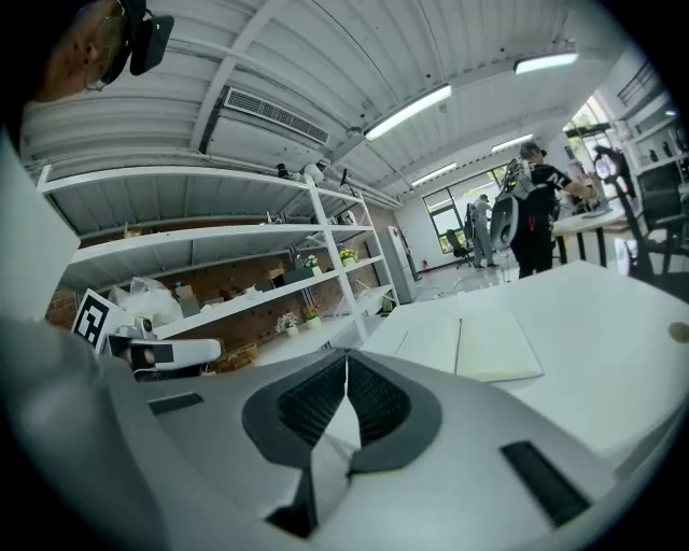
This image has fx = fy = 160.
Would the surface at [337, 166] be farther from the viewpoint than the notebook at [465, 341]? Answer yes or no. yes
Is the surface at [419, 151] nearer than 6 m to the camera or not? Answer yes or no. yes
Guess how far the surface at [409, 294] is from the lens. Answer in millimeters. roughly 2873 mm
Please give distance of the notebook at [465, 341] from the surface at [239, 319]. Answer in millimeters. roughly 1560 mm
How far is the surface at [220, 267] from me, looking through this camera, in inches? roughly 48.3 in
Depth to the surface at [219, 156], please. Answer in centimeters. roughly 124.7 cm
